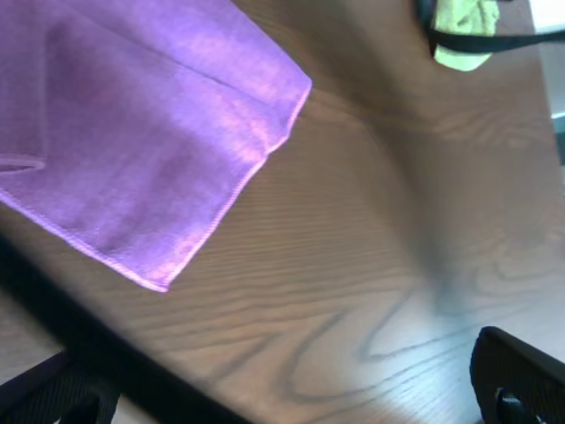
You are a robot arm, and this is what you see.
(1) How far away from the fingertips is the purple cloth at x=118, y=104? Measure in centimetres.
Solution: 21.8 centimetres, roughly.
